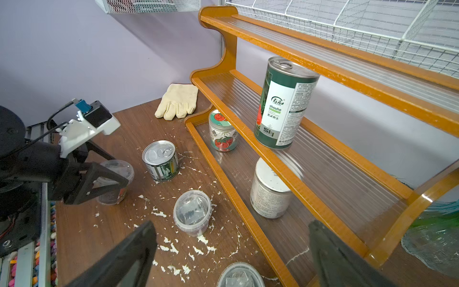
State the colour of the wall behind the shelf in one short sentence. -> The wall is a pale greyish lavender.
Estimate the camera's range to the tall green-labelled can @ (285, 104). [inches] -> 8.8 inches.
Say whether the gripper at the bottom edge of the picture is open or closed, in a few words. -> It is open.
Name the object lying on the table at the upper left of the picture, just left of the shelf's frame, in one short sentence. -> It is a work glove.
